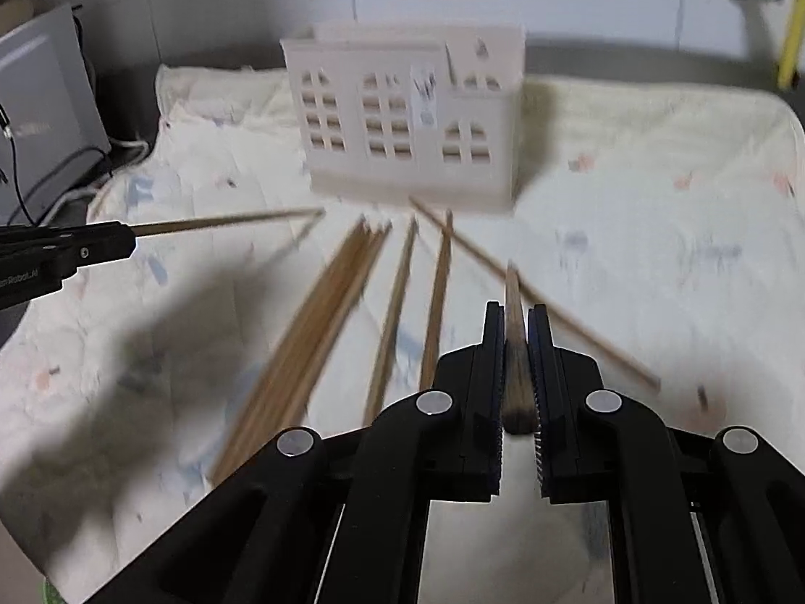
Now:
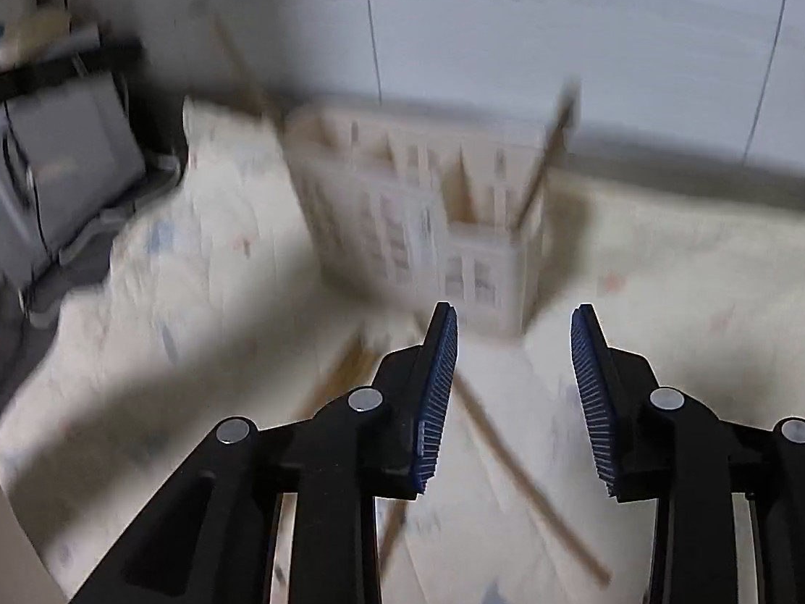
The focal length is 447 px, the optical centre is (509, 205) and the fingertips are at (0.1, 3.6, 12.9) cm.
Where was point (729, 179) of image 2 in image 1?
[667, 63]
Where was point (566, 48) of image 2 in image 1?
out of view
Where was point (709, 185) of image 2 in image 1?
[651, 71]
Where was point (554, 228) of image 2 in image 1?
[524, 121]
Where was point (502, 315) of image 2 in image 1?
[497, 173]
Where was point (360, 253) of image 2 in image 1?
[360, 143]
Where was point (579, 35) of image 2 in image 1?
out of view
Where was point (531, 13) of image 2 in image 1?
out of view
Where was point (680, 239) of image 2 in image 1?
[635, 118]
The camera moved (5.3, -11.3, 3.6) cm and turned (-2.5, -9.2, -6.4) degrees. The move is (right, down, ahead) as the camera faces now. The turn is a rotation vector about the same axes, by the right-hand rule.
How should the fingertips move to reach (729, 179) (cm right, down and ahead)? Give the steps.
Same point in image 1: (667, 63)
Lens distortion: too large to triangulate
Estimated depth ≈ 32.3 cm
Right of the camera ≈ 17.4 cm
Down from the camera ≈ -2.0 cm
Offset = (right, down, depth) - fingertips = (17.4, -2.0, 32.3) - (0.1, 3.6, 12.9) = (17.3, -5.6, 19.4) cm
Between the fingers? no
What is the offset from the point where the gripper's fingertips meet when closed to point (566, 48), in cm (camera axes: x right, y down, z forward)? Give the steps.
Same point in image 1: out of view, so can't triangulate
Estimated depth ≈ 32.7 cm
Right of the camera ≈ 4.4 cm
Down from the camera ≈ -12.1 cm
Offset = (right, down, depth) - fingertips = (4.4, -12.1, 32.7) - (0.1, 3.6, 12.9) = (4.3, -15.7, 19.8) cm
Between the fingers? no
